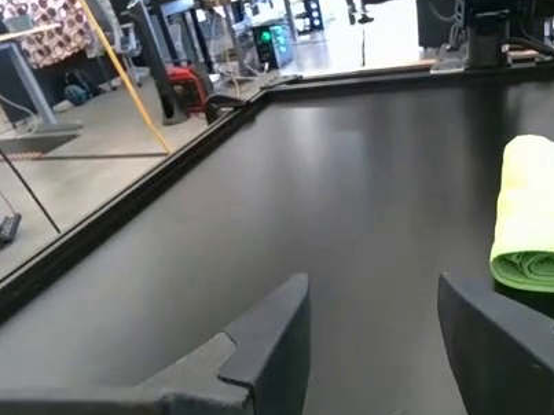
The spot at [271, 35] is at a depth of 13 feet.
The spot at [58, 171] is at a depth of 10 feet.
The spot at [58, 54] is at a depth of 14 feet.
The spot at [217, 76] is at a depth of 13 feet.
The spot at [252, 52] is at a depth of 13 feet.
